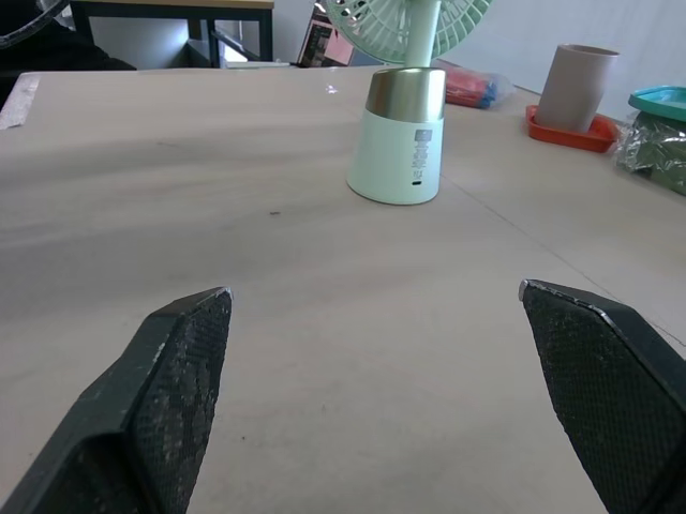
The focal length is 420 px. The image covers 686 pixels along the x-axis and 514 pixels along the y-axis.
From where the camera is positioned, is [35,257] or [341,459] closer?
[341,459]

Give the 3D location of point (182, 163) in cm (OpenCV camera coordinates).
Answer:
(-14.5, -8.5, 37.4)

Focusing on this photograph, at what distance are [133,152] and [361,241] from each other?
241mm

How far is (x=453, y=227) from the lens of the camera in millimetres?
321

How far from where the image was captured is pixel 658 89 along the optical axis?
0.469 metres

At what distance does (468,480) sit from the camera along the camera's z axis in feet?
0.518

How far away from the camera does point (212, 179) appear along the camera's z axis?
0.353 meters

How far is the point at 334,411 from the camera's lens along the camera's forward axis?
18.0cm

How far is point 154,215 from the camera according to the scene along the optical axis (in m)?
0.298

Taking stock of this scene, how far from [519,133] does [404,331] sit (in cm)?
41.3

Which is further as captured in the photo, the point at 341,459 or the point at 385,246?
the point at 385,246

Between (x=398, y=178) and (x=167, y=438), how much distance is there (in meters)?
0.290

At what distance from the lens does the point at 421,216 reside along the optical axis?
1.087 ft

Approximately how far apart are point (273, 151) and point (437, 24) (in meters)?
0.188

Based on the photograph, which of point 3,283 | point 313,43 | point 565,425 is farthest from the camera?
point 313,43

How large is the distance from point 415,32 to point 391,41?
19mm

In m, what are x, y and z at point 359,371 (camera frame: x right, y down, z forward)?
(0.007, 0.054, 0.200)

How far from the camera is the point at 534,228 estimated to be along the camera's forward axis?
329mm

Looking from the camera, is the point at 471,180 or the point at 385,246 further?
the point at 471,180

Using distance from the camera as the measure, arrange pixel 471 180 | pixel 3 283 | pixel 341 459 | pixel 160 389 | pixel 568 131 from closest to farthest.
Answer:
pixel 160 389 → pixel 341 459 → pixel 3 283 → pixel 471 180 → pixel 568 131

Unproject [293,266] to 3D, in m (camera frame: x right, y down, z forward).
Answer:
(-0.033, 0.005, 0.263)

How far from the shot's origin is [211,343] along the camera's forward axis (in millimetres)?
86

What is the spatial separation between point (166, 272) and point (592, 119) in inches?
21.02
